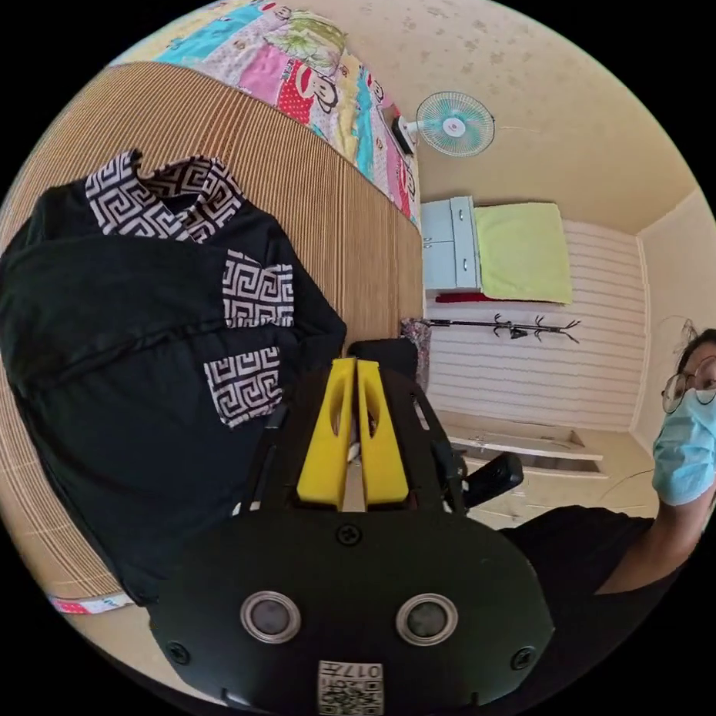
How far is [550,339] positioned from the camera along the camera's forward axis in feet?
5.425

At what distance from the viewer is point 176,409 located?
0.699 feet

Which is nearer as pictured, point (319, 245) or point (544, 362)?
point (319, 245)

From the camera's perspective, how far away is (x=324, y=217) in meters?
0.428

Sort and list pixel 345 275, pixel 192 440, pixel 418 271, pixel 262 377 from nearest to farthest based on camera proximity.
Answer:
pixel 192 440 < pixel 262 377 < pixel 345 275 < pixel 418 271

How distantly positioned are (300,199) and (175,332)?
1.130 feet

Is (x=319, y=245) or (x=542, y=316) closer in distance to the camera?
(x=319, y=245)

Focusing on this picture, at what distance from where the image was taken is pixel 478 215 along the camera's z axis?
159.0cm

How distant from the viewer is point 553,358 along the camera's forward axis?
165.6 centimetres

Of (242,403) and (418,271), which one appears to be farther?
(418,271)

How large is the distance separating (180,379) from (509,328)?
2.310m

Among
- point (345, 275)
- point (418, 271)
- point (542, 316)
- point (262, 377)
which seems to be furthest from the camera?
point (542, 316)

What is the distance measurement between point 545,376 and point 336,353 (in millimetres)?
2356

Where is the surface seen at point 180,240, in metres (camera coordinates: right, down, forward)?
(-0.218, -0.147, 0.191)

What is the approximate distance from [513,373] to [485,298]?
2.728ft

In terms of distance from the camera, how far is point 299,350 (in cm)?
38.0

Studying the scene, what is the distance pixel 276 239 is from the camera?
0.317 metres

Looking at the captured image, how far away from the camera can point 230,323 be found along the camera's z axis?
27.1 centimetres

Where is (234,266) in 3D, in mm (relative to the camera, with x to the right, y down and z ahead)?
(-174, -130, 263)

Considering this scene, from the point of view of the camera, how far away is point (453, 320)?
2123 mm

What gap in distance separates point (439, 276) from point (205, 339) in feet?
6.276

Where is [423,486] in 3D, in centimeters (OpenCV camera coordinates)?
(2.2, 4.2, 6.1)

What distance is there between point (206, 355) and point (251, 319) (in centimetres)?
8.6
